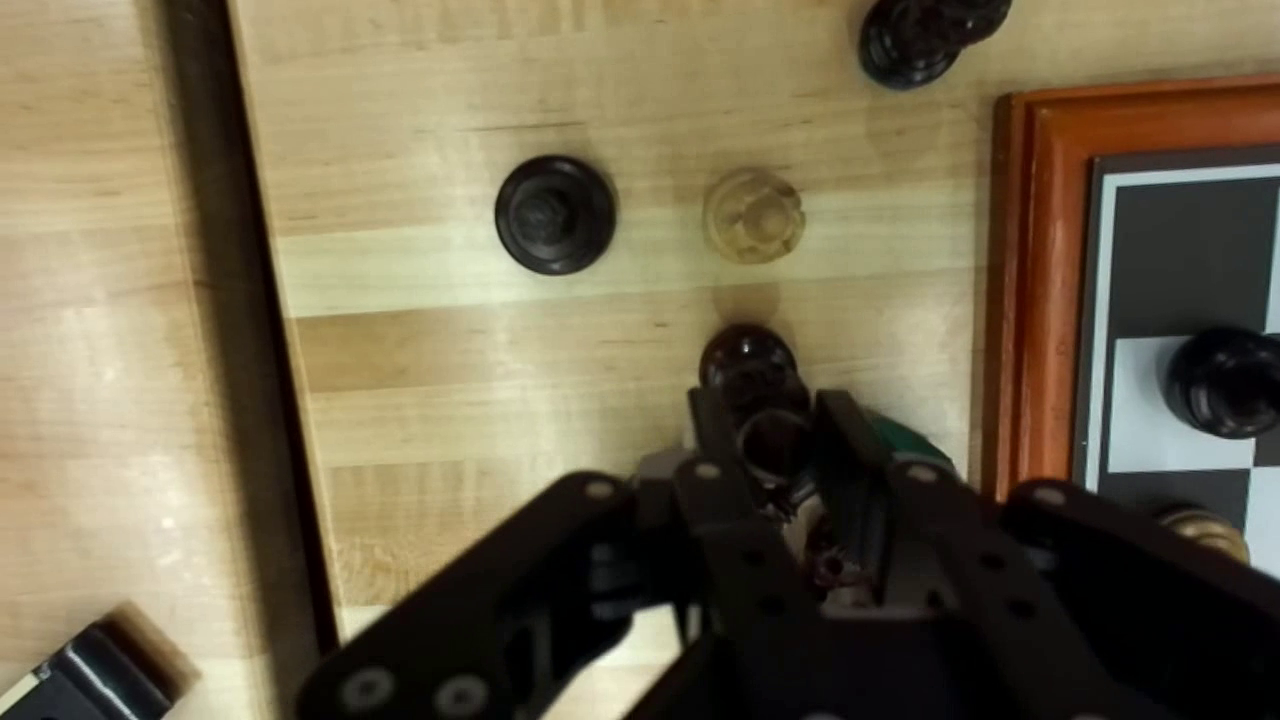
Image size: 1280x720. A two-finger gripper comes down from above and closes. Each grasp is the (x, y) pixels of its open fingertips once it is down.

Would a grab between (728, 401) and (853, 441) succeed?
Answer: No

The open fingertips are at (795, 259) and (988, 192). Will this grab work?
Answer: No

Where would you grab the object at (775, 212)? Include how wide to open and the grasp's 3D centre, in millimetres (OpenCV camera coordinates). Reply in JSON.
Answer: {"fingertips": [[736, 296], [767, 137]], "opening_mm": 44, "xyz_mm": [30, -39, 202]}

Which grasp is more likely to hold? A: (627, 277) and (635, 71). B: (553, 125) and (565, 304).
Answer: B

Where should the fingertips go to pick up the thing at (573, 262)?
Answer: [[548, 120], [567, 308]]

